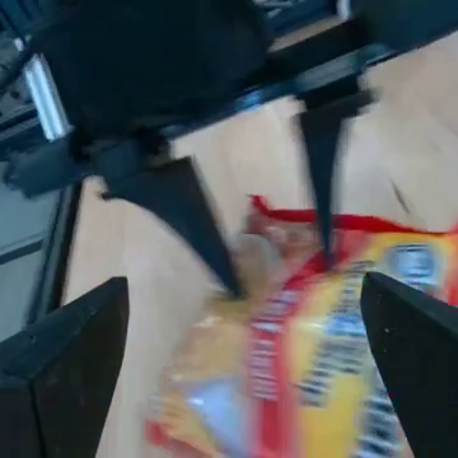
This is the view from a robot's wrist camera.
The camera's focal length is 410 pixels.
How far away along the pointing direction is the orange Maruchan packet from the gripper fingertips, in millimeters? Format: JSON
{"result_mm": 35}
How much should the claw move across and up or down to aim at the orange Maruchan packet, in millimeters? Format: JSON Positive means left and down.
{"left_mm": -17, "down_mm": 63}
